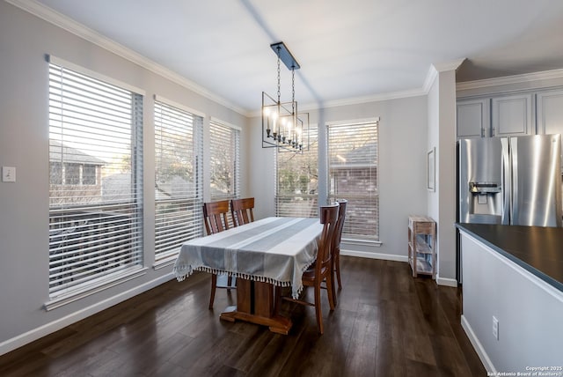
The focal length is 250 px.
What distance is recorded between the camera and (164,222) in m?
3.23

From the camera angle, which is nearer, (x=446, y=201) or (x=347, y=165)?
(x=446, y=201)

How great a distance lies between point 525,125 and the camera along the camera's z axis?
130 inches

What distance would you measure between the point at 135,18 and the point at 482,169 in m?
3.82

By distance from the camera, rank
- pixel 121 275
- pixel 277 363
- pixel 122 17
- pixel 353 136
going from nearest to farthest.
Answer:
pixel 277 363, pixel 122 17, pixel 121 275, pixel 353 136

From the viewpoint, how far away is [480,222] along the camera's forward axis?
2.91 metres

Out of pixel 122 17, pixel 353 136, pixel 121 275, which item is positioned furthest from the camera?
pixel 353 136

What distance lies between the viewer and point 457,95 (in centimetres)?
364

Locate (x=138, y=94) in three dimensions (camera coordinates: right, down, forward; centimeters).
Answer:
(-163, -107, 290)

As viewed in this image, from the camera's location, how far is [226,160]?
4.46 metres

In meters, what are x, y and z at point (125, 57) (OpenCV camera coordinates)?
(-1.67, -1.40, 2.72)

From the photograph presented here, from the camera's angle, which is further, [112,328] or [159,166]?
[159,166]

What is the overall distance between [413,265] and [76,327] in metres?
3.70

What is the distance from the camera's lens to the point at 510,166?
2.80 m

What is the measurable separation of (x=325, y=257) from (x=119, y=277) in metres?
2.13

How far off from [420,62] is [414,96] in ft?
3.09

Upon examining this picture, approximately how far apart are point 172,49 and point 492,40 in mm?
3269

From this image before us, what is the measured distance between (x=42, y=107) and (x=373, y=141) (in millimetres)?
4038

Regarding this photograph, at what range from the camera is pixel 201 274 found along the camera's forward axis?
3516 millimetres

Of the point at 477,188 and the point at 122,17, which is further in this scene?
the point at 477,188

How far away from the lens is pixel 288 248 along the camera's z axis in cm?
200

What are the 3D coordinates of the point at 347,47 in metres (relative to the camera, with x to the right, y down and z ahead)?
(0.70, -1.48, 2.67)

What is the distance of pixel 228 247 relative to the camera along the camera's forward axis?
2.03 metres
